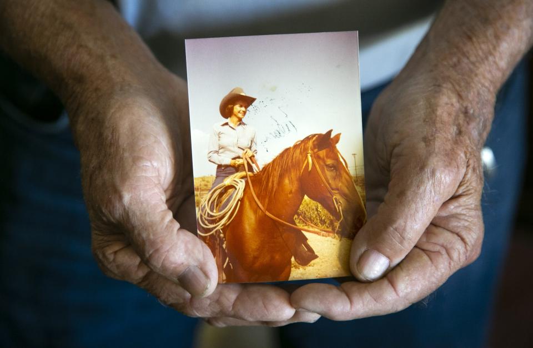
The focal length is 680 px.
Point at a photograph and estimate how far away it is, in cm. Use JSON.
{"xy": [276, 154], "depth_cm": 35.3}
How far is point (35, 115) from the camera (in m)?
0.464
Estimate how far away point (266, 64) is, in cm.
35.1
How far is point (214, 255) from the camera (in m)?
0.351
